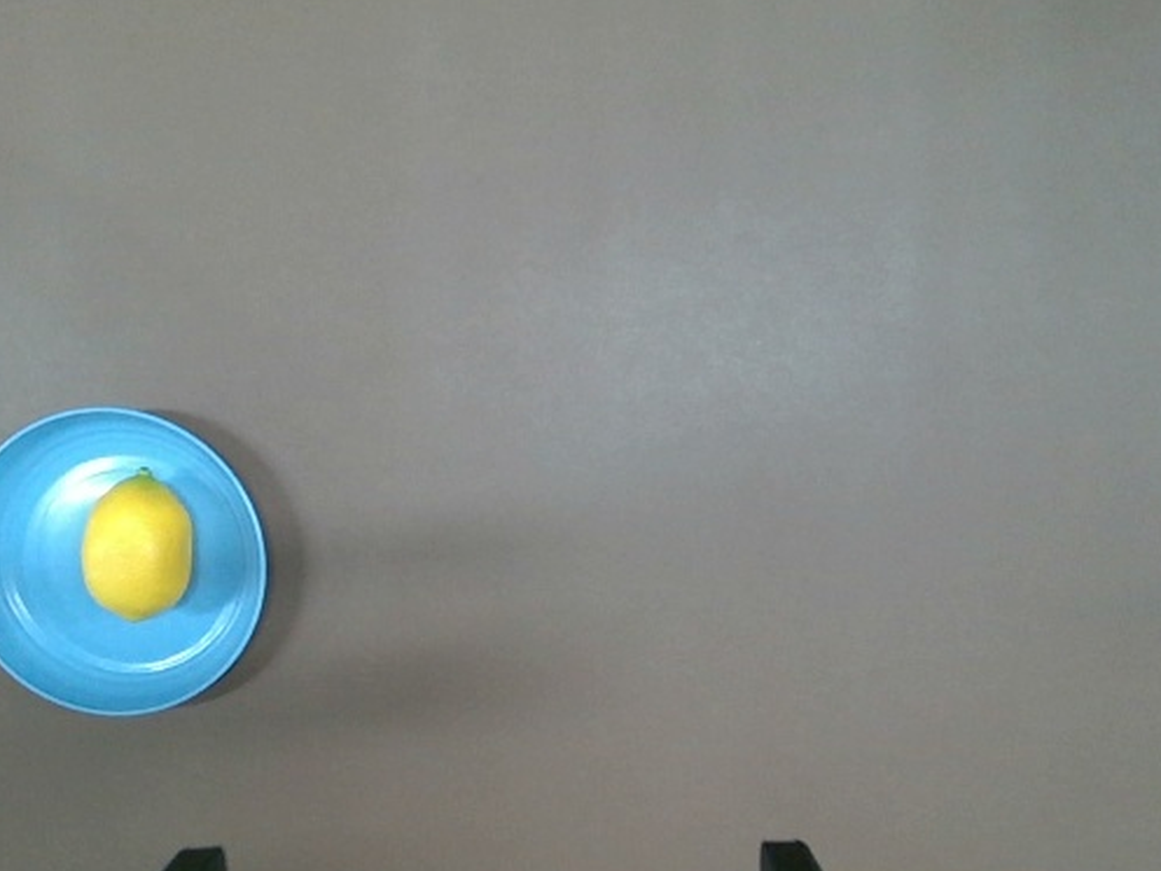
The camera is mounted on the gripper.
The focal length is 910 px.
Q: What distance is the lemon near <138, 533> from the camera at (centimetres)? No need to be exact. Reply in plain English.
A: In camera coordinates, the lemon near <138, 533> has a depth of 53 cm.
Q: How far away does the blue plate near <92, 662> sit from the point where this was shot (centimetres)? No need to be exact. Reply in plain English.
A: The z-distance from the camera to the blue plate near <92, 662> is 59 cm.
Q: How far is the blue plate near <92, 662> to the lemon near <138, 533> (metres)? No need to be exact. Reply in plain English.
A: The Euclidean distance from the blue plate near <92, 662> to the lemon near <138, 533> measures 0.12 m.
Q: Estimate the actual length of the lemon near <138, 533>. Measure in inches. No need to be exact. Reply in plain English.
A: At its longest, the lemon near <138, 533> measures roughly 3 in.
